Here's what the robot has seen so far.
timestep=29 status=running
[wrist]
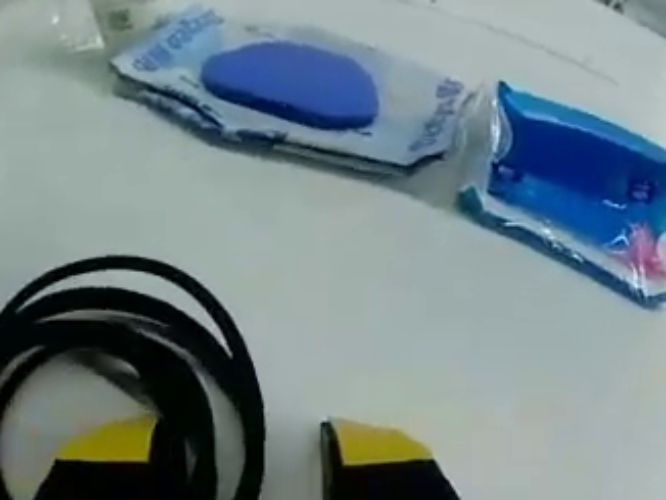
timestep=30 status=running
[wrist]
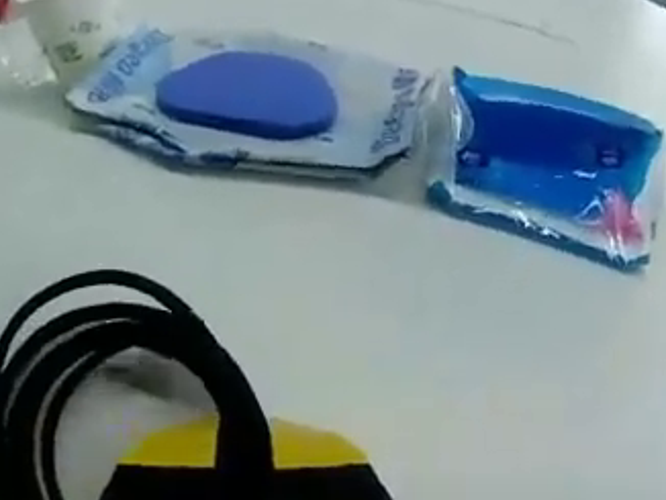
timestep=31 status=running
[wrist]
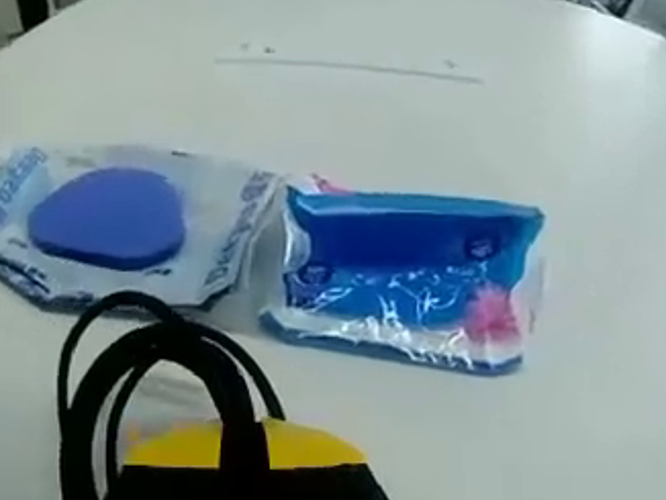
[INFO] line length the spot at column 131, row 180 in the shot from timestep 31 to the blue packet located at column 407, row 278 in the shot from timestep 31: 18.2 centimeters
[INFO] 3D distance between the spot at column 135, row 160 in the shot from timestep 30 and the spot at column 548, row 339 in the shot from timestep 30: 22.3 centimeters
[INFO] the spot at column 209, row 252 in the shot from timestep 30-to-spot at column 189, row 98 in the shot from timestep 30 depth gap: 5.2 centimeters
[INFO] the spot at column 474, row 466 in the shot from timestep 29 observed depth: 12.5 centimeters
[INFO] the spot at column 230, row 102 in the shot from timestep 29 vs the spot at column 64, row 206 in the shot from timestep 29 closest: the spot at column 64, row 206 in the shot from timestep 29
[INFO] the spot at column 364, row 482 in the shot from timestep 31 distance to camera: 8.2 centimeters
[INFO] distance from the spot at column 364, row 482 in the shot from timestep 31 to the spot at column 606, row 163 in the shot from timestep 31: 35.9 centimeters
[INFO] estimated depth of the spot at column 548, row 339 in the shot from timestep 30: 16.3 centimeters
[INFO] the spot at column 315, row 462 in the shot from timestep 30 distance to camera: 8.5 centimeters
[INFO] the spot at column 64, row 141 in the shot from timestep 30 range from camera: 22.4 centimeters
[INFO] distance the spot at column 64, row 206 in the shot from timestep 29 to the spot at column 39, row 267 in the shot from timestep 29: 3.7 centimeters
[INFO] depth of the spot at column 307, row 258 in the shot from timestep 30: 18.2 centimeters
